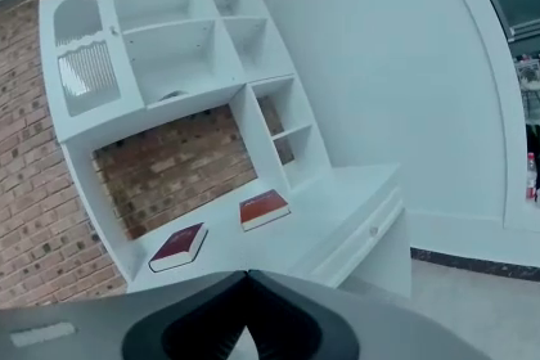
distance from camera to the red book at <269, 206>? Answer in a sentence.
The red book at <269, 206> lies at roughly 27 inches from the camera.
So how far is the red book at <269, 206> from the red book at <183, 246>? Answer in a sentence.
A string stretched from the red book at <269, 206> to the red book at <183, 246> would measure 13 inches.
